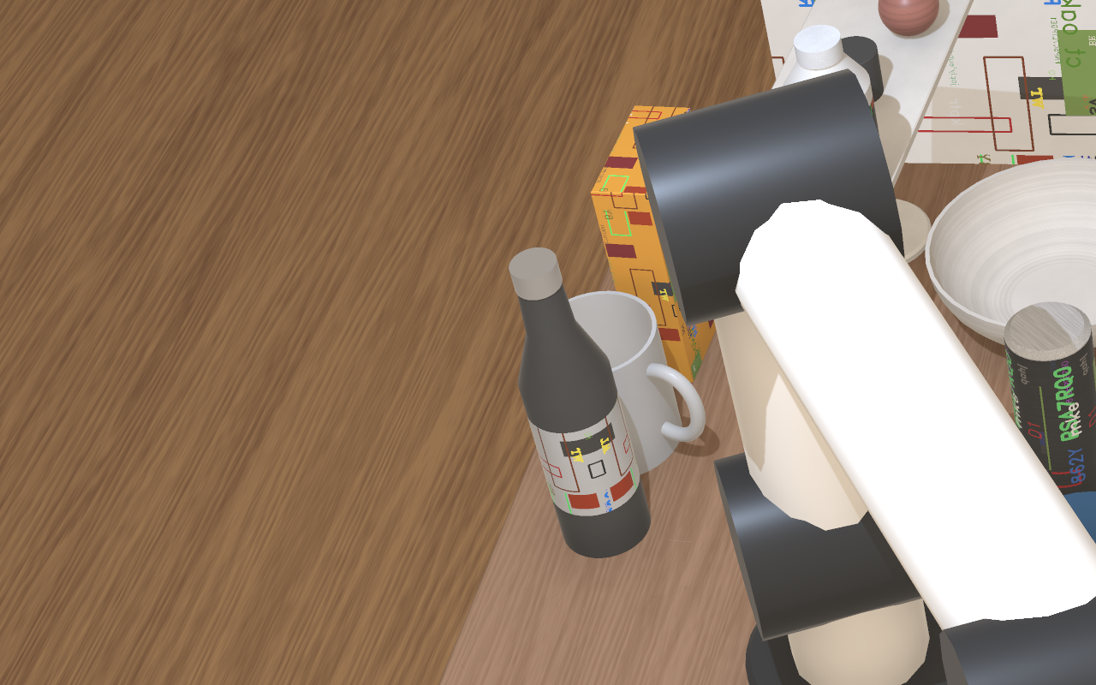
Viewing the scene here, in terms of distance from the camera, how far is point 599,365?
64.95 inches

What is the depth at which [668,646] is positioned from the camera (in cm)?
166.2

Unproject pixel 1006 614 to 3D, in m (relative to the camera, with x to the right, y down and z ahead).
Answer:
(0.209, 0.124, 1.195)

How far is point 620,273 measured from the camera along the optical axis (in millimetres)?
1791

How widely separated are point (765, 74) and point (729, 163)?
1.977m

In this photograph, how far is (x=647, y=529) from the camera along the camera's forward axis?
1741 millimetres

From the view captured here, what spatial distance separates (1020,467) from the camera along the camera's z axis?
123.5cm

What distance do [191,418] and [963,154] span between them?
1032mm

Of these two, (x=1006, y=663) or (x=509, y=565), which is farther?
(x=509, y=565)

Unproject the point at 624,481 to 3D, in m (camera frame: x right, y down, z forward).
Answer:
(0.050, 0.090, 1.701)

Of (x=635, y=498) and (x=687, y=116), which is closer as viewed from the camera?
(x=687, y=116)

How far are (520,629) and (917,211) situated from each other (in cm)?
45.8

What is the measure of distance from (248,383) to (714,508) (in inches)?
54.27

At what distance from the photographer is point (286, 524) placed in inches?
112.21

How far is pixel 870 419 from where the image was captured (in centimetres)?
126.0

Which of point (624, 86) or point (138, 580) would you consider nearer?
point (138, 580)

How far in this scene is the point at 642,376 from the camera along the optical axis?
1.738 metres
